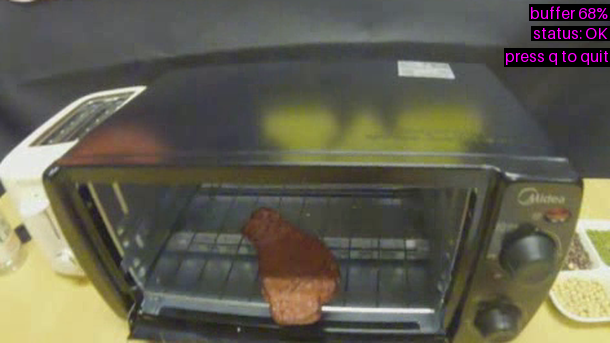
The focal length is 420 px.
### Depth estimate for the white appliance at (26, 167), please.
~31.3 centimetres

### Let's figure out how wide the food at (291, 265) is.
~6.1 centimetres

